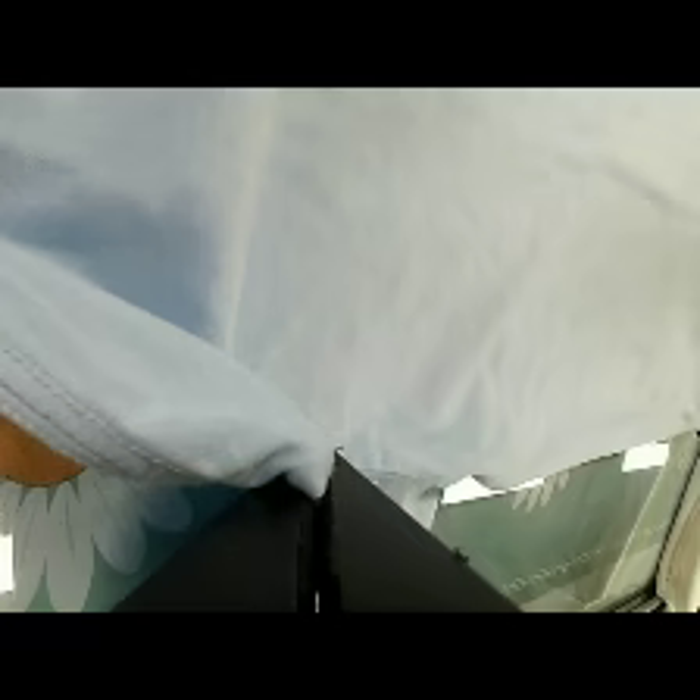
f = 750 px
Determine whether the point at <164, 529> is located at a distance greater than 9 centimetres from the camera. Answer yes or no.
Yes
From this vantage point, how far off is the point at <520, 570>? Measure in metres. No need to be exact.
0.45
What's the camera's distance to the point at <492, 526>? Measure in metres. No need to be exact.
0.40
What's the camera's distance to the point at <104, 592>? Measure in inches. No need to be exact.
9
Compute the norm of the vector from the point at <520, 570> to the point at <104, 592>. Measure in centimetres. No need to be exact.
30
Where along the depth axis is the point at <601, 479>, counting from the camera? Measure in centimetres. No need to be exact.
51
